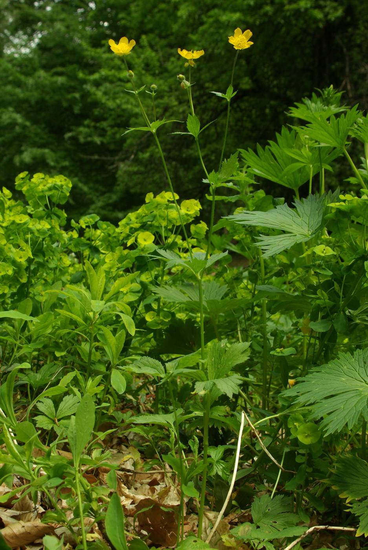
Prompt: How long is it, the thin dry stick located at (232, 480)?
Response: 131 millimeters

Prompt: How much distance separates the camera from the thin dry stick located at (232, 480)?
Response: 648 millimeters

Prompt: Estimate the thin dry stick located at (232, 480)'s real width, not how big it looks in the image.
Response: 3 millimeters

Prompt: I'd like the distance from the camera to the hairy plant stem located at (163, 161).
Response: 698 millimeters

